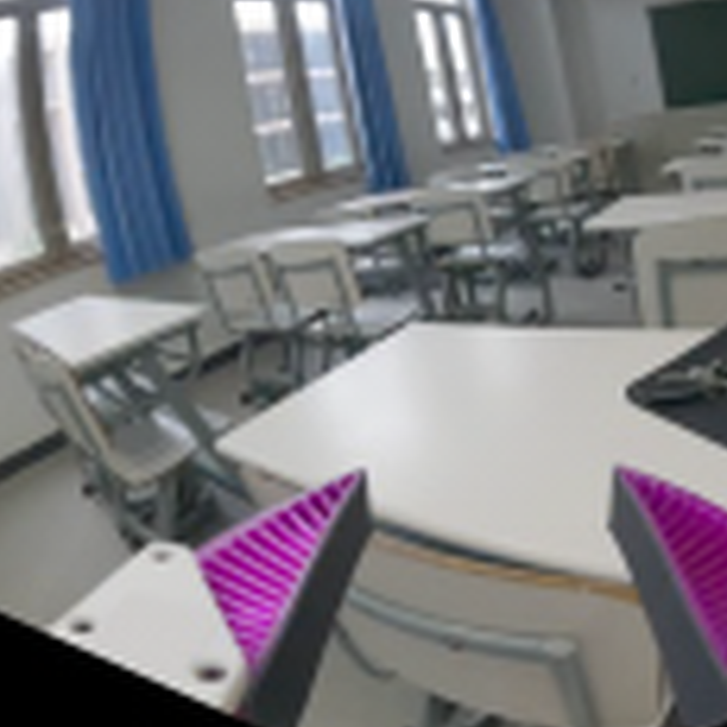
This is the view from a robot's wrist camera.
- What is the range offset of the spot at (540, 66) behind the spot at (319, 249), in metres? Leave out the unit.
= 3.09
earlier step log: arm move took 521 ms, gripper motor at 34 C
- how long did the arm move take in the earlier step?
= 521 ms
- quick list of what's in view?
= desks, chairs, curtains, windows, green board, gripper fingers, dark mat
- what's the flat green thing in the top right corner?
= It looks like a classroom chalkboard on the wall.
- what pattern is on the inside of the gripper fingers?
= They have rows of magenta ribs that look like stripes.
